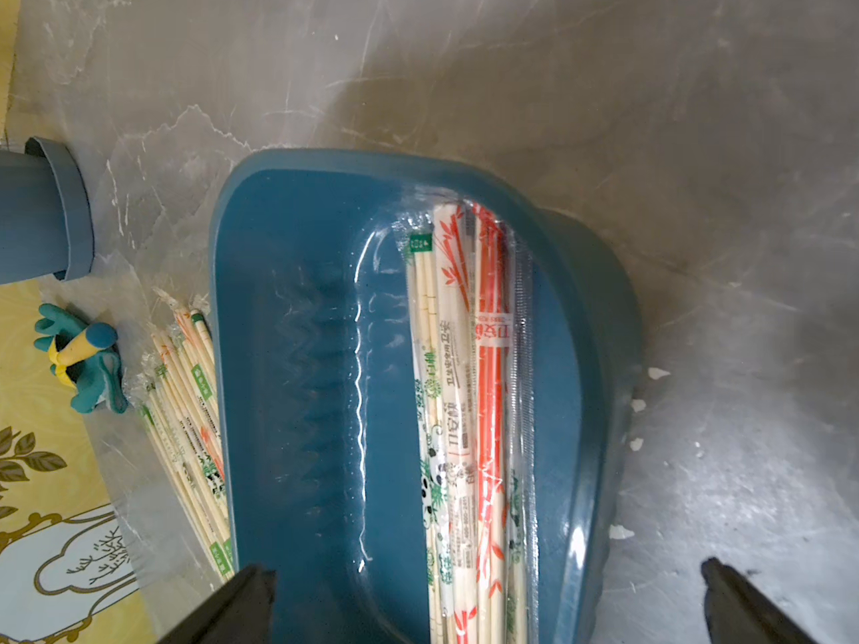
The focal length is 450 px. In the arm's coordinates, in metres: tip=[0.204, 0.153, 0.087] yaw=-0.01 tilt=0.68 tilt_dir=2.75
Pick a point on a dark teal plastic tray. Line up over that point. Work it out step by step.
Dark teal plastic tray: pixel (306, 259)
Going straight down, the gripper lands at: (614, 438)
Gap right in the image ≈ -0.132 m
Gap up in the image ≈ 0.055 m
Image right, in the arm's axes = (cos(yaw), sin(yaw)) = (cos(-0.01), sin(-0.01)) = (1.000, -0.010)
Image up, in the arm's axes = (-sin(yaw), cos(yaw)) = (0.010, 1.000)
Move = gap right * image right + gap up * image up = -0.132 * (1.000, -0.010) + 0.055 * (0.010, 1.000) = (-0.131, 0.056) m
Target = tip + move = (0.204, 0.153) + (-0.131, 0.056) = (0.073, 0.209) m
Length of the move = sqrt((-0.131)^2 + 0.056^2) = 0.142 m
Lined up before moving (within 0.02 m)? 0.142 >= 0.02, so no
